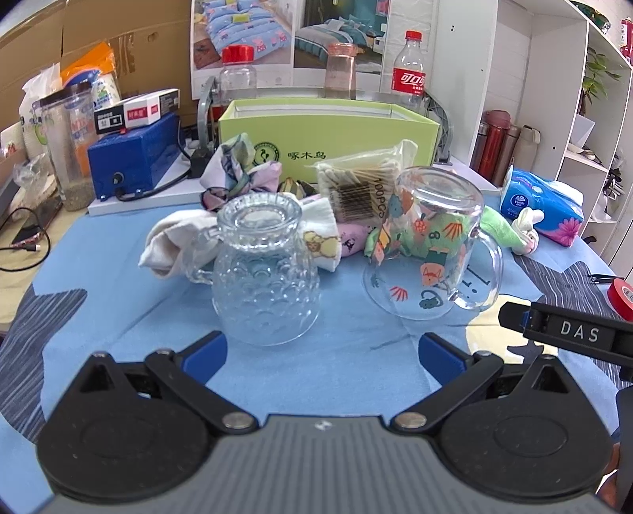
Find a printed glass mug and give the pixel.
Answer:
(427,241)

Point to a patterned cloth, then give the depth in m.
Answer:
(234, 174), 0.246 m

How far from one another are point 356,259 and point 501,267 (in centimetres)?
13.4

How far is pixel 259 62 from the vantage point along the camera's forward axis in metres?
0.478

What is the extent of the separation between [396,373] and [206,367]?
12.7 cm

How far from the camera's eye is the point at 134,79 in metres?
0.430

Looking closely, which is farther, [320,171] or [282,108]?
[282,108]

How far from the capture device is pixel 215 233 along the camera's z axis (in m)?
0.199

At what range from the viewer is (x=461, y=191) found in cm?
19.1

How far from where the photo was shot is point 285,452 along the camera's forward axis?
0.161 ft

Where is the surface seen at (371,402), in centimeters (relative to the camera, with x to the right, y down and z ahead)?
(2.8, 8.7, 16.7)

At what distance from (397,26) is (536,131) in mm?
429

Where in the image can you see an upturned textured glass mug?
(261,277)

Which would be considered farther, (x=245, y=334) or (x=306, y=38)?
(x=306, y=38)

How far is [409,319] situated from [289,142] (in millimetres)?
240

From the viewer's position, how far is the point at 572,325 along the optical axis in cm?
10.2

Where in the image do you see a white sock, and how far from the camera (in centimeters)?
(174, 241), 19.3 centimeters

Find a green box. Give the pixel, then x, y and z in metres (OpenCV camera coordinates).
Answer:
(332,135), at (0.009, -0.153, 0.331)

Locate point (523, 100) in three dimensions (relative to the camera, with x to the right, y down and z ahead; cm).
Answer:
(57.0, -46.7, 61.1)

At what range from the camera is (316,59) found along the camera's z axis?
1.650 ft

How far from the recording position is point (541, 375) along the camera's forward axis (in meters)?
0.071

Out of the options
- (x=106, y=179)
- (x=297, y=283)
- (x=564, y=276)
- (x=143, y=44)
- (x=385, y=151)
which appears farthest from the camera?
(x=143, y=44)
